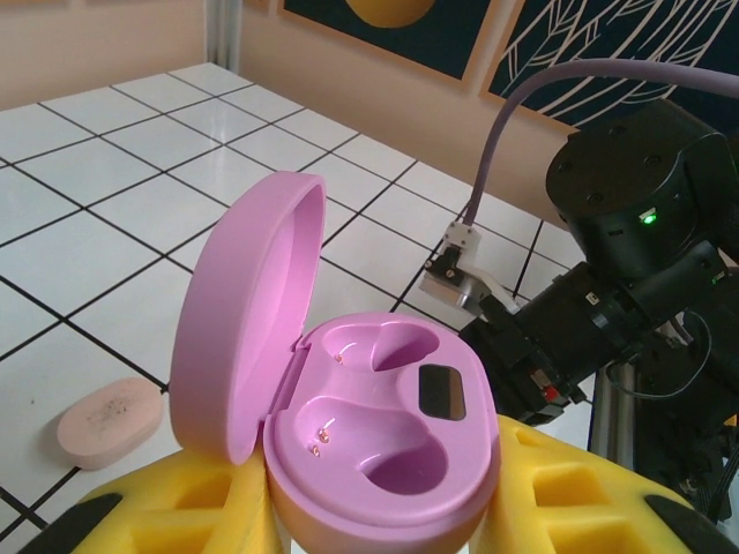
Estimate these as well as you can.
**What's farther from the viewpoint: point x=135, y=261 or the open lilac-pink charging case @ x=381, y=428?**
point x=135, y=261

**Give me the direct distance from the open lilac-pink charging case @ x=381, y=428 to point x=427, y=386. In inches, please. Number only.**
0.5

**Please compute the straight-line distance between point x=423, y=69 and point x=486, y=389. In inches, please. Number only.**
26.7

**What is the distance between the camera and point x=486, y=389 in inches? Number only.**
3.5

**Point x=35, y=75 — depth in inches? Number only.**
21.4

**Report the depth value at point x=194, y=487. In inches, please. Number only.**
2.6

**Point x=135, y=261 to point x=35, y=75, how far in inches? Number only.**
13.1

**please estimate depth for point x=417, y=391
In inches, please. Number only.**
3.3

